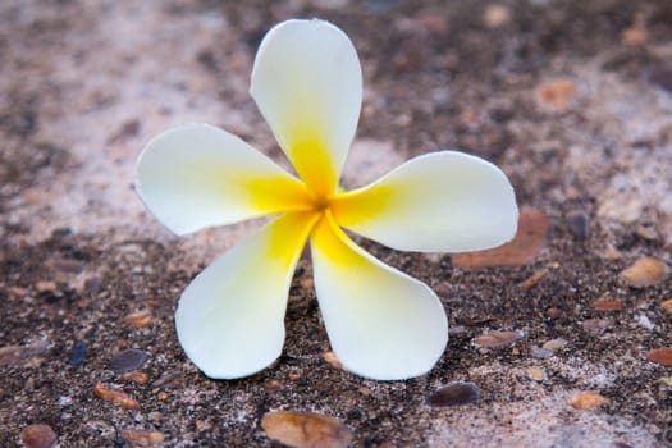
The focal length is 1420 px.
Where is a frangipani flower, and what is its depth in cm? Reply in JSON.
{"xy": [315, 214], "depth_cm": 27.6}
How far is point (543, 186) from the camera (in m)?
0.332
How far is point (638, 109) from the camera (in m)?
0.358
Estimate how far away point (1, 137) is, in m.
0.368
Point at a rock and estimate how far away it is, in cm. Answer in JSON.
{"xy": [513, 247], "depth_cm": 30.8}
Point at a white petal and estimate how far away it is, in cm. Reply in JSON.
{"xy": [434, 205], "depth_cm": 26.1}
